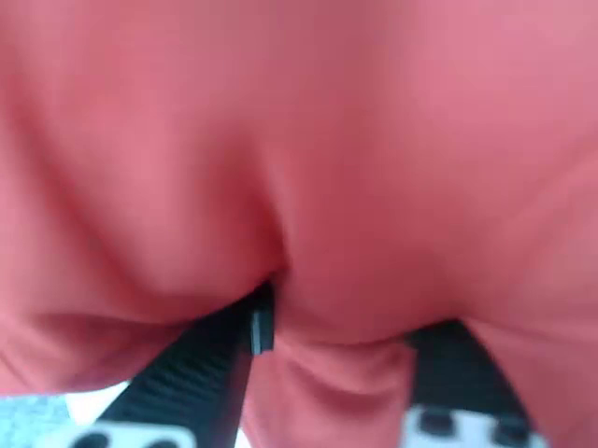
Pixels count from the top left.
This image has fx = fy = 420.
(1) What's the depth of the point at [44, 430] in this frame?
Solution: About 18.0 centimetres from the camera.
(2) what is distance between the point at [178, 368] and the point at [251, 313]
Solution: Just about 2.8 centimetres.
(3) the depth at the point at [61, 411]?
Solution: The depth is 17.7 centimetres.
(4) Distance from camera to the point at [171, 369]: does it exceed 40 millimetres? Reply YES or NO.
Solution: YES
